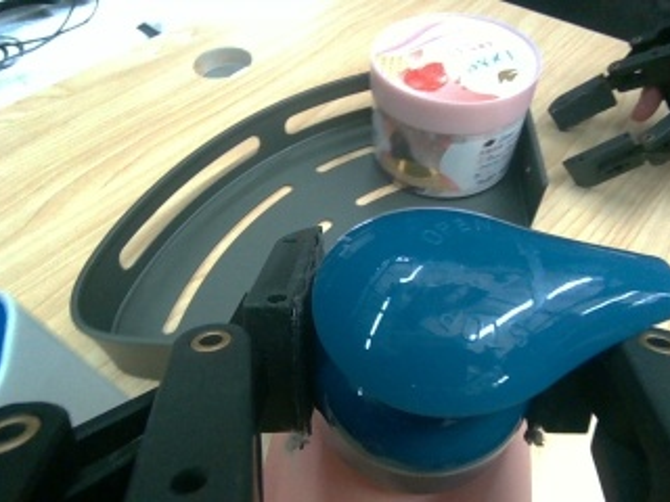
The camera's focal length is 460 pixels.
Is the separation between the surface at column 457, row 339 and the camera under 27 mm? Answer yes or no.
No
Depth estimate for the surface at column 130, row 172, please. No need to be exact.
317 mm
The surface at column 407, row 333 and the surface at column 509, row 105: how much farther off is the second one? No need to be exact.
166 mm
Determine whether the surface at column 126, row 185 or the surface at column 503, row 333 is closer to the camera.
The surface at column 503, row 333
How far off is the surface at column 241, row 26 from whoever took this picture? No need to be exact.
435 mm
